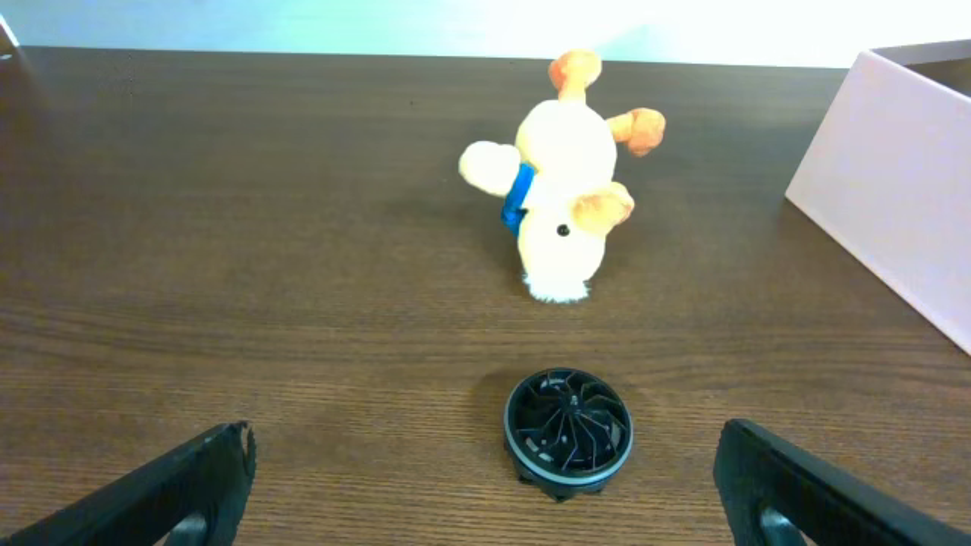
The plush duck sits 19.1 cm from the gripper's fingertips.
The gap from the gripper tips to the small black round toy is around 10.9 cm.
